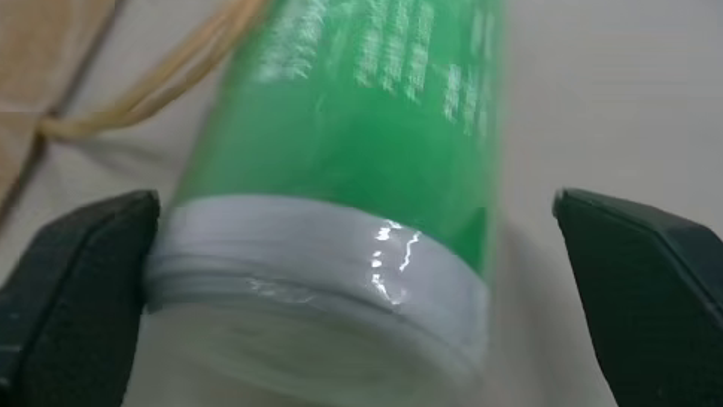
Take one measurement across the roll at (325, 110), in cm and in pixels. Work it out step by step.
True size ≈ 4.7 cm
Edges: (216, 103), (497, 121)
Apparent size = √((497 − 216)² + (121 − 103)²) = 282 px
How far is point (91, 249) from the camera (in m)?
0.070
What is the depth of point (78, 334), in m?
0.067
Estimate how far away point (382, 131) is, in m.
0.079
